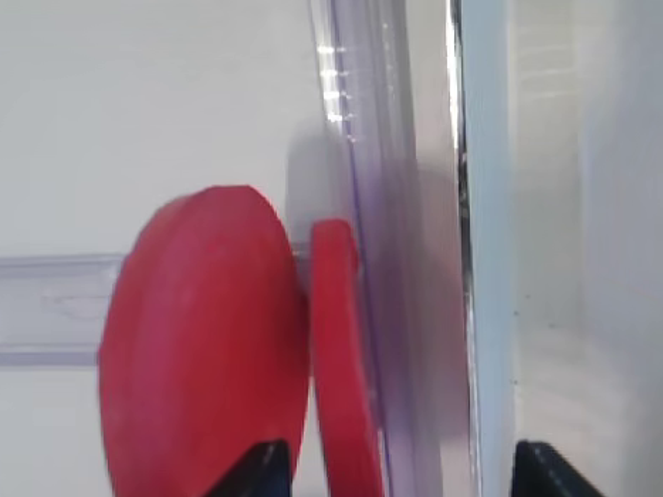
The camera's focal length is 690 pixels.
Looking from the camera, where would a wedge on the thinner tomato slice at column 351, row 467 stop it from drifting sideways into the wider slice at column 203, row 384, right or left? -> left
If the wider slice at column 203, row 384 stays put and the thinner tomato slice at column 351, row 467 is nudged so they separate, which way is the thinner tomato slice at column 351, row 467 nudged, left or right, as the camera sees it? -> right
